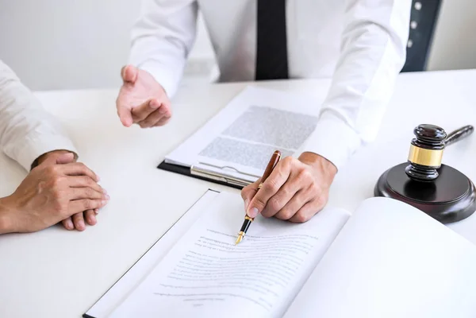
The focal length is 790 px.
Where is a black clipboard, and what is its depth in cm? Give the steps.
Position in the image: (189, 174)
Endpoints: (159, 164), (241, 188)
Span in pixels = √((241 − 159)² + (188 − 164)²) = 85 px
Real span ≈ 12.0 cm
Depth = focal length × real span ÷ span in pixels = 790 × 12.0 ÷ 85 = 111.5 cm
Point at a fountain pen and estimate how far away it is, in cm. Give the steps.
Position in the image: (262, 179)
Endpoints: (236, 244), (278, 150)
Span in pixels = √((278 − 236)² + (244 − 150)²) = 103 px
Real span ≈ 12.9 cm
Depth = focal length × real span ÷ span in pixels = 790 × 12.9 ÷ 103 = 98.9 cm
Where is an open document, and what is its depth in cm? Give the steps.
Position in the image: (246, 136)
Endpoints: (162, 168), (320, 101)
Span in pixels = √((320 − 162)² + (168 − 101)²) = 172 px
Real span ≈ 25.4 cm
Depth = focal length × real span ÷ span in pixels = 790 × 25.4 ÷ 172 = 116.7 cm
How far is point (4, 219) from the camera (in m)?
0.98
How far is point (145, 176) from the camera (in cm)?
110.2
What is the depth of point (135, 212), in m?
1.03
